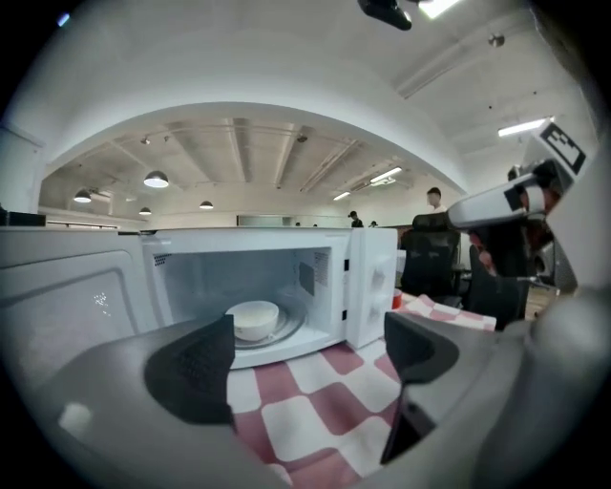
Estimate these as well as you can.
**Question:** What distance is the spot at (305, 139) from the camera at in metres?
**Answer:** The depth of the spot at (305, 139) is 2.55 metres.

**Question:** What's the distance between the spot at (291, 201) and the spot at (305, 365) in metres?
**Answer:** The spot at (291, 201) and the spot at (305, 365) are 6.81 metres apart.

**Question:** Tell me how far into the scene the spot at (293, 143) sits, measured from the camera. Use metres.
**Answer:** Measured from the camera, the spot at (293, 143) is 3.60 metres away.

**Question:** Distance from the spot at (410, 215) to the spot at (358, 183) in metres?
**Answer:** The segment joining the spot at (358, 183) and the spot at (410, 215) has a length of 2.49 metres.

